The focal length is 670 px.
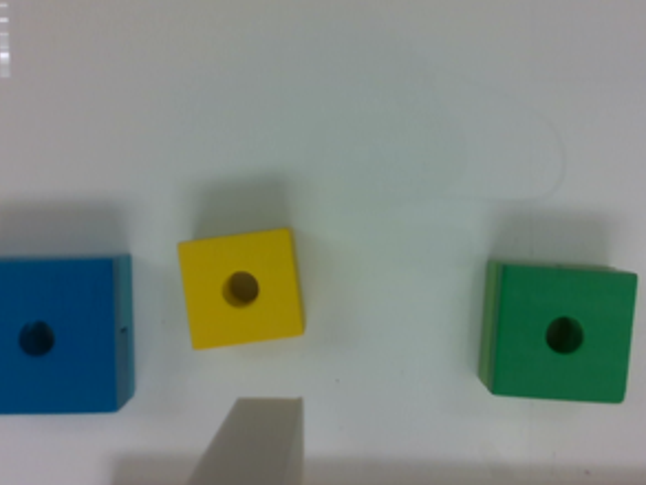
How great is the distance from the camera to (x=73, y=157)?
31.6cm

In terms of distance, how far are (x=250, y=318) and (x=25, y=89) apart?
14.8cm

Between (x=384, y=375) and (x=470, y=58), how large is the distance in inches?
6.05

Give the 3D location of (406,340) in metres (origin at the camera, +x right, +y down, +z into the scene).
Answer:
(0.040, 0.047, 0.321)

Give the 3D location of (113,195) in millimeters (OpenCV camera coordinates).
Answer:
(-97, -22, 317)

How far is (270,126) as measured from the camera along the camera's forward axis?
314 millimetres

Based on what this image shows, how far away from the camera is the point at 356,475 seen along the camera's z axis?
1.070 ft

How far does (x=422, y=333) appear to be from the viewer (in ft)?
1.052

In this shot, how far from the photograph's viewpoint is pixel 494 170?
0.314m

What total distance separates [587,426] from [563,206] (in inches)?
4.17

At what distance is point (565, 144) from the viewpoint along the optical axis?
1.025ft

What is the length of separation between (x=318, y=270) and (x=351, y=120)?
0.236 feet

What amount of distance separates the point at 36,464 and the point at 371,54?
0.249m

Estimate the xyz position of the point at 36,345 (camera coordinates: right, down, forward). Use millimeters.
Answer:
(-125, 45, 300)

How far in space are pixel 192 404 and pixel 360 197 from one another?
0.127 meters

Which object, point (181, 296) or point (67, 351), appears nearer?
point (67, 351)

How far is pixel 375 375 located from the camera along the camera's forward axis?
323 millimetres

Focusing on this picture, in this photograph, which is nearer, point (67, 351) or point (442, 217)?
point (67, 351)

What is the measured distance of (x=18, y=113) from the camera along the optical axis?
0.315 m

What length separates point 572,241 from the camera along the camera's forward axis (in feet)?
1.037
